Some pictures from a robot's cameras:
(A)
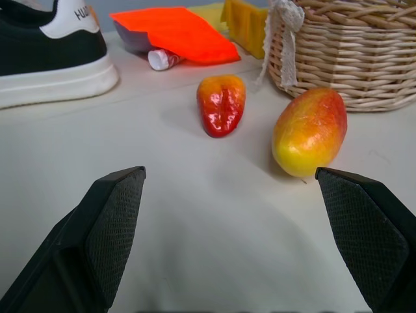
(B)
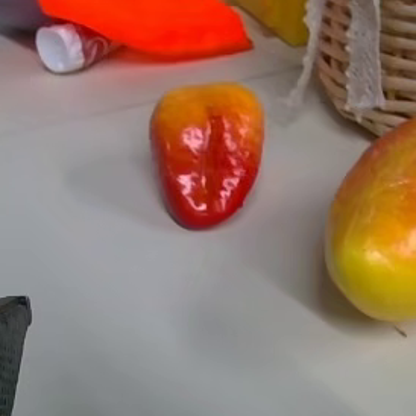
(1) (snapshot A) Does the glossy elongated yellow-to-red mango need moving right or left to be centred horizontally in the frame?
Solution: left
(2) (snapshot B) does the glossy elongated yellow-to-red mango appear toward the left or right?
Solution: right
